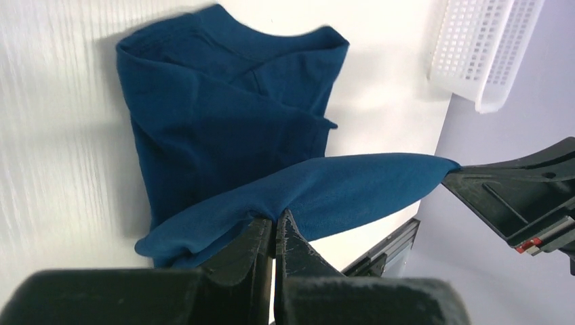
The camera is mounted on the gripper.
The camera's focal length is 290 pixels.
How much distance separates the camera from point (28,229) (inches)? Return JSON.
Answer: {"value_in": 7.1}
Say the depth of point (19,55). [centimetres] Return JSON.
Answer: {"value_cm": 15.4}
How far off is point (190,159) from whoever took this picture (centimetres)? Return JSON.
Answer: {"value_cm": 23.2}
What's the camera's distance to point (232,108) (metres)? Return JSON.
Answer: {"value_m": 0.251}
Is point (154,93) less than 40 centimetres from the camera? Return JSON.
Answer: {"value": true}
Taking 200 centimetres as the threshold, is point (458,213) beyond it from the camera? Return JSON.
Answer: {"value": false}
